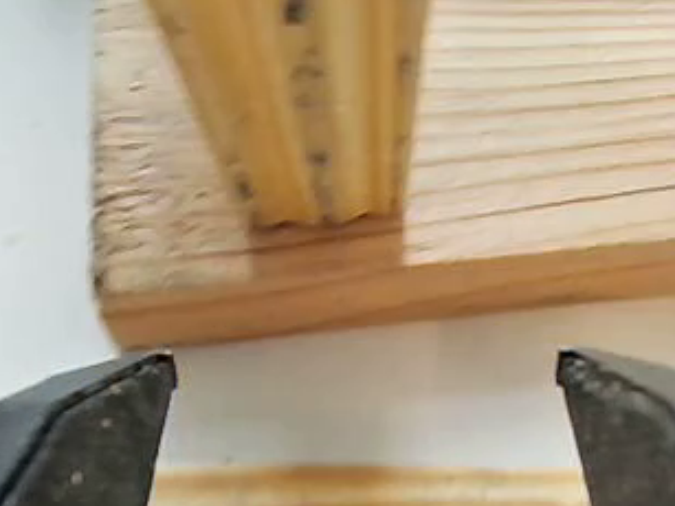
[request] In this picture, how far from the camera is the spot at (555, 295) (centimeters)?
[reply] About 14.8 cm.
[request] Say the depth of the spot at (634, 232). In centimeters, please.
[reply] About 13.5 cm.
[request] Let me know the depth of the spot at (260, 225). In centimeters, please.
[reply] About 13.4 cm.
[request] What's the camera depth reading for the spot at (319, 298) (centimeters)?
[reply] About 13.5 cm.
